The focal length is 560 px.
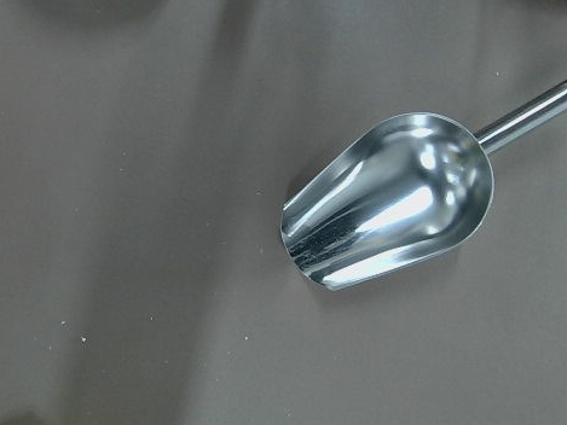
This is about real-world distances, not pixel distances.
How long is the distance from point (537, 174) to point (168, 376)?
1.011 feet

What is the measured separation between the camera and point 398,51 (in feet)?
1.416

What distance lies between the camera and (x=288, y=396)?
1.323 ft

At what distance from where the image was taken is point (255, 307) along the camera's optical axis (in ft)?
1.338

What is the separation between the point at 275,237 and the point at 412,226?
0.098m

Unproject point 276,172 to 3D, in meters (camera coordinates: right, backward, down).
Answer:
(-0.006, -0.418, -0.030)

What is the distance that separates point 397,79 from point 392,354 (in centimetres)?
20.5

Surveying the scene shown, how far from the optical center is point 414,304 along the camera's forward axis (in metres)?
0.414

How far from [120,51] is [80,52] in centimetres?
3.1

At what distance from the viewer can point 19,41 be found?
1.370 ft

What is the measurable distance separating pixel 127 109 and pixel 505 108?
0.287 metres

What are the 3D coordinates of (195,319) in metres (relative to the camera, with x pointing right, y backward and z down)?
(-0.064, -0.405, 0.078)

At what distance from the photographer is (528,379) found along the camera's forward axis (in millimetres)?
412

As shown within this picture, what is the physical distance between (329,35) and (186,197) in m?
0.166

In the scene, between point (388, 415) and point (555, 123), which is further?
point (555, 123)

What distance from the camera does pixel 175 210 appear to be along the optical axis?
0.411 meters

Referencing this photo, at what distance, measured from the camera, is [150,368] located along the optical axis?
400 millimetres

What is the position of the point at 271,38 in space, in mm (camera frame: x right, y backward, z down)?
(-9, -428, -135)

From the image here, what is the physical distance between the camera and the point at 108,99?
417mm

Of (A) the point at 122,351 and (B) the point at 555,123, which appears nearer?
(A) the point at 122,351

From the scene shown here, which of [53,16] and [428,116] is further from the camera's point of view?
[53,16]
